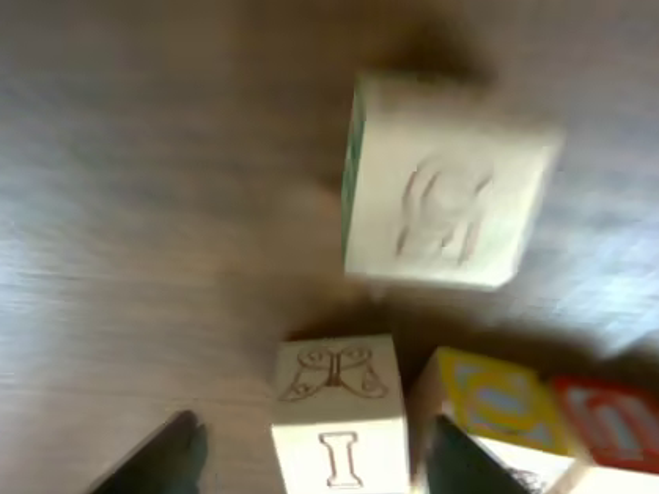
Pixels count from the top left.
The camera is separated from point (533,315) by 13.4 centimeters.
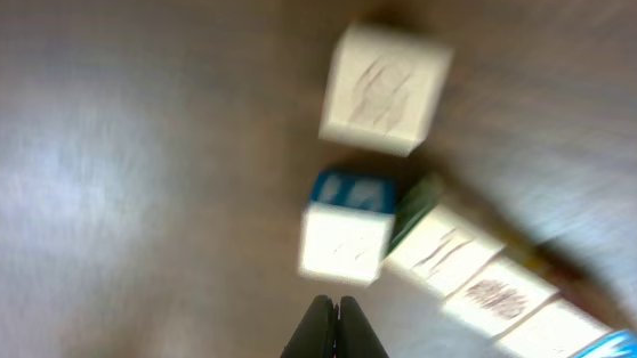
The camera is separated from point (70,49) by 14.9 centimeters.
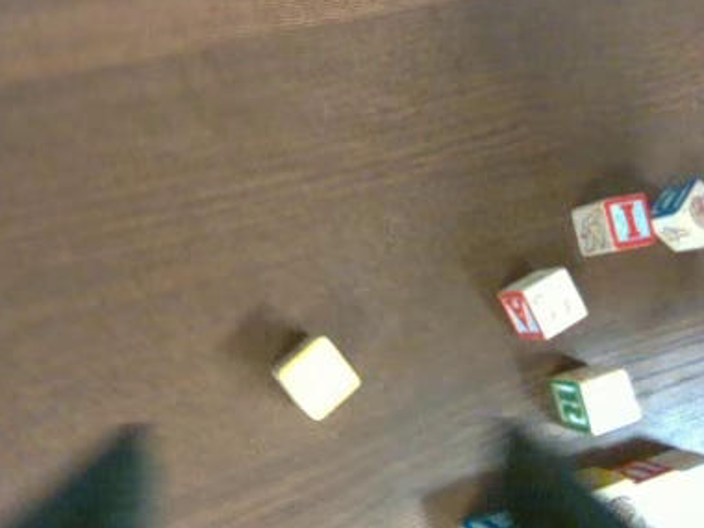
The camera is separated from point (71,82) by 31.1 centimeters.
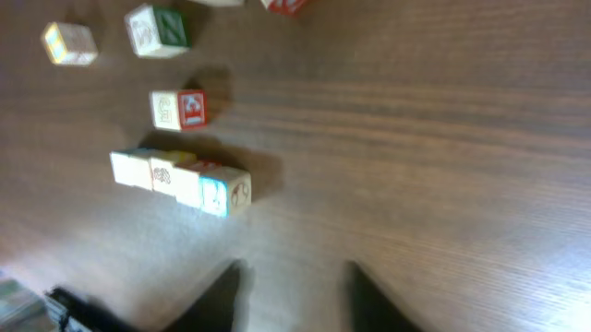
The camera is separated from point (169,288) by 36.1 centimeters.
